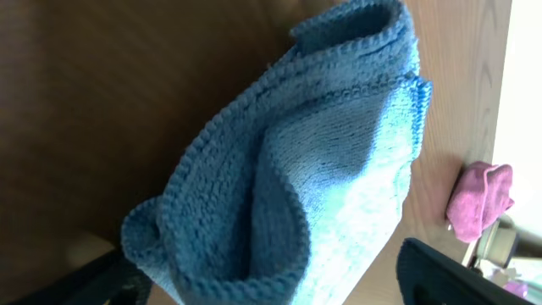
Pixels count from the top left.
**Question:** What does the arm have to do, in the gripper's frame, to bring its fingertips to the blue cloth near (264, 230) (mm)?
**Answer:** 1 millimetre to the left, 18 millimetres up and 10 millimetres back in the hand's frame.

